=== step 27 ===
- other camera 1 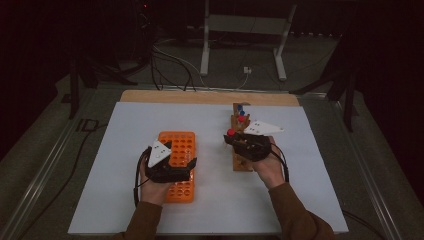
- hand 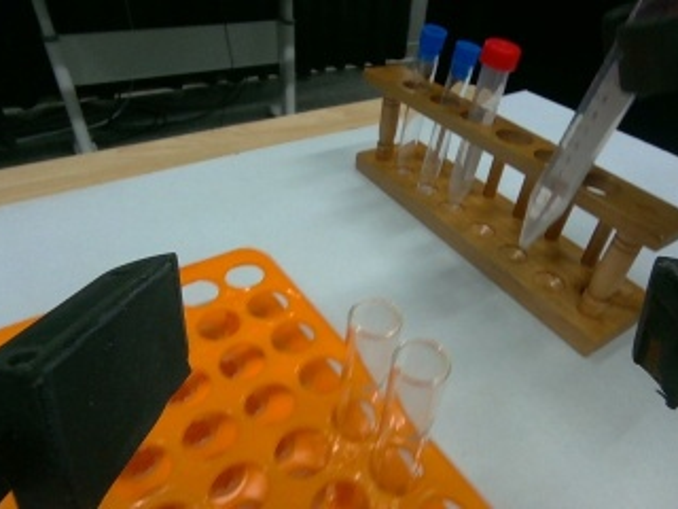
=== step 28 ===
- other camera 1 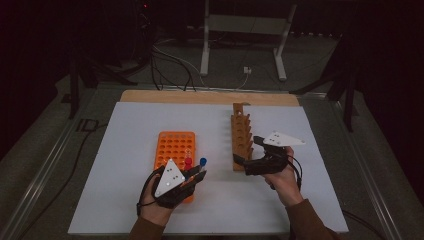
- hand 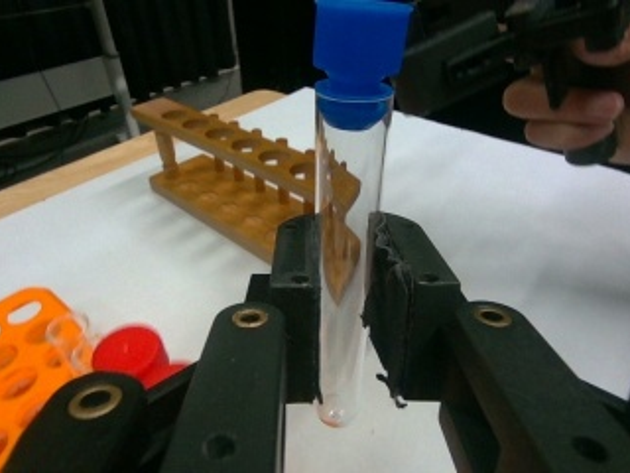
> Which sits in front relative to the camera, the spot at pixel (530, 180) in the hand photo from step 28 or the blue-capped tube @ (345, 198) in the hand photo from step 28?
The blue-capped tube @ (345, 198) in the hand photo from step 28
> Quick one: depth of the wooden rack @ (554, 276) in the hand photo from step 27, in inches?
11 inches
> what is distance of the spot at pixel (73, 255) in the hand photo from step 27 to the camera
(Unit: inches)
12 inches
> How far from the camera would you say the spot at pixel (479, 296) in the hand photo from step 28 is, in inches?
12 inches
